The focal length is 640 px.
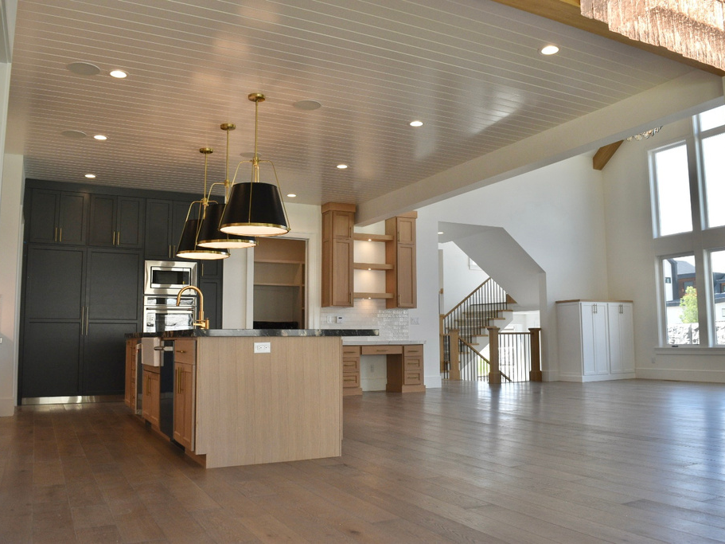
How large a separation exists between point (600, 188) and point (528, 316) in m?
4.58

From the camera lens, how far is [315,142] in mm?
6533

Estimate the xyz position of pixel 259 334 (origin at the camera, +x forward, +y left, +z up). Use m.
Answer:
(4.13, 0.66, -0.40)

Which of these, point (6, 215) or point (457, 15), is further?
point (6, 215)

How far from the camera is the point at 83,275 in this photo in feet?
26.5

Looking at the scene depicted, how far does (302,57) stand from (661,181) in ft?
30.1

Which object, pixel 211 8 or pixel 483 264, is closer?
pixel 211 8

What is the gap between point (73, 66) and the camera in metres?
4.71

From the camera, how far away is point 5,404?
6923 millimetres

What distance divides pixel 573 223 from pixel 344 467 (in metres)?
9.18

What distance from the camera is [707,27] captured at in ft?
5.50

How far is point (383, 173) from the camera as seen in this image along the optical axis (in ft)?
25.3

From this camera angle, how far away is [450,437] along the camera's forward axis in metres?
5.02

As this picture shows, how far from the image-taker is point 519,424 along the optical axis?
226 inches

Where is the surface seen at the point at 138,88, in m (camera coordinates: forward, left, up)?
(5.15, 1.79, 1.46)

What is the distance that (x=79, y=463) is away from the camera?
4171 millimetres

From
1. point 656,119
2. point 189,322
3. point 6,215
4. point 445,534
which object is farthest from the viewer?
point 189,322

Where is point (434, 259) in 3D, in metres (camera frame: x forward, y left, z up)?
(10.28, -1.16, 0.20)

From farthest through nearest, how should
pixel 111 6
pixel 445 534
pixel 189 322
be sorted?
1. pixel 189 322
2. pixel 111 6
3. pixel 445 534

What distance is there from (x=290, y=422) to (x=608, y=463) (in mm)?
2038

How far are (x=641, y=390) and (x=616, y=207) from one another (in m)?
4.41

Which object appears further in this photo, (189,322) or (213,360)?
(189,322)

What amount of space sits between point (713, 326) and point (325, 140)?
25.9ft
